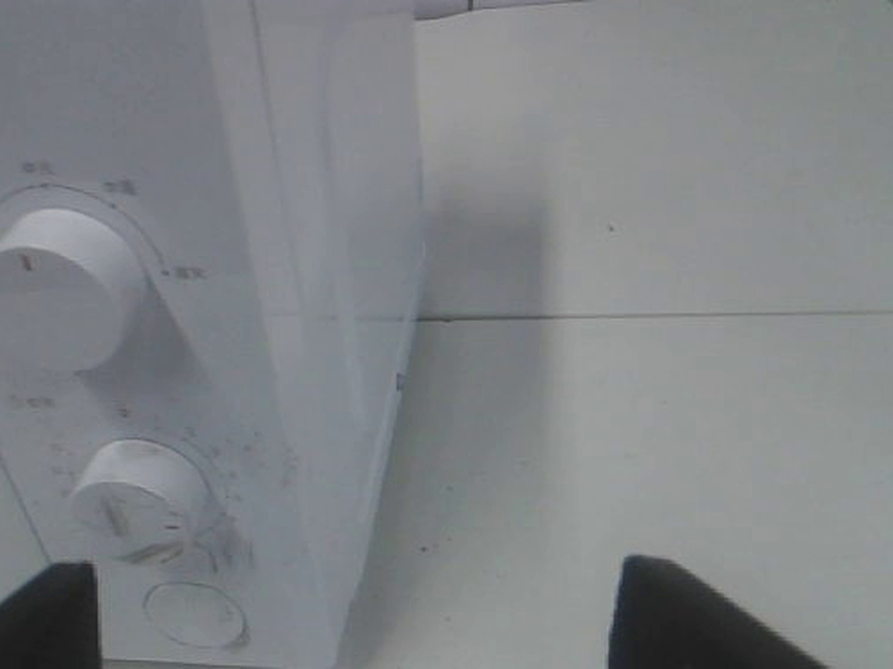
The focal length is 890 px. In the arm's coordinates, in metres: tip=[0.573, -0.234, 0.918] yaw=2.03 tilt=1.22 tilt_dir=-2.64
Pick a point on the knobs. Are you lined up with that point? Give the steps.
Knobs: at (63, 285)
Where the gripper would land if it went straight down: below the image
Offset right in the image ≈ -0.068 m
Offset up in the image ≈ 0.105 m
Image right, in the arm's axes = (cos(yaw), sin(yaw)) = (cos(2.03), sin(2.03)) = (-0.443, 0.896)
Image up, in the arm's axes = (-sin(yaw), cos(yaw)) = (-0.896, -0.443)
Move = offset right * image right + offset up * image up = -0.068 * (-0.443, 0.896) + 0.105 * (-0.896, -0.443) = (-0.064, -0.107) m
Target = tip + move = (0.573, -0.234) + (-0.064, -0.107) = (0.509, -0.341) m
Length of the move = sqrt((-0.064)^2 + (-0.107)^2) = 0.125 m
Lined up (within 0.02 m)? 0.125 >= 0.02, so no
